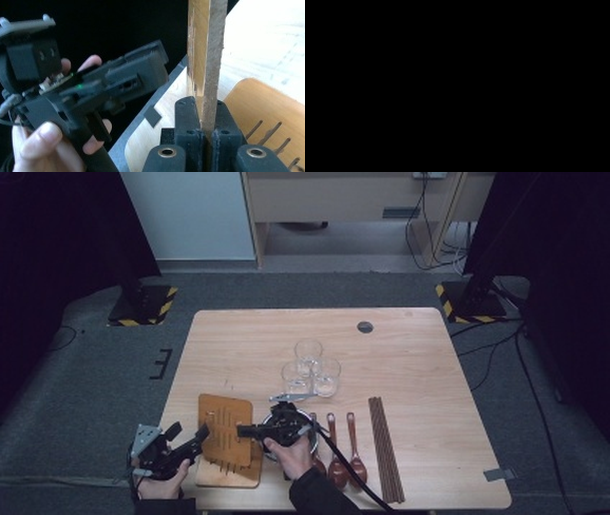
<question>depth from camera for the point at x=84, y=49
Give it in inches. Leave out the unit.</question>
<answer>41.1</answer>
<question>From where the camera is, is the upright wooden board at pixel x=207, y=38 the more distant one compared to the point at x=143, y=69? Write 1 for yes and 0 for no.</question>
<answer>0</answer>
<question>Say how far the point at x=143, y=69 is from the upright wooden board at pixel x=207, y=38. Give it in inches. Leave out the unit.</question>
<answer>3.6</answer>
<question>Depth comparison between the point at x=153, y=142 and the point at x=302, y=162: which is farther?</question>
<answer>point at x=153, y=142</answer>
<question>Please compare the point at x=18, y=39 and the point at x=113, y=101 and say which is nearer to the camera.</question>
<answer>point at x=113, y=101</answer>
<question>Give me the depth of the point at x=18, y=107. Give it in inches. Leave out the unit.</question>
<answer>7.3</answer>
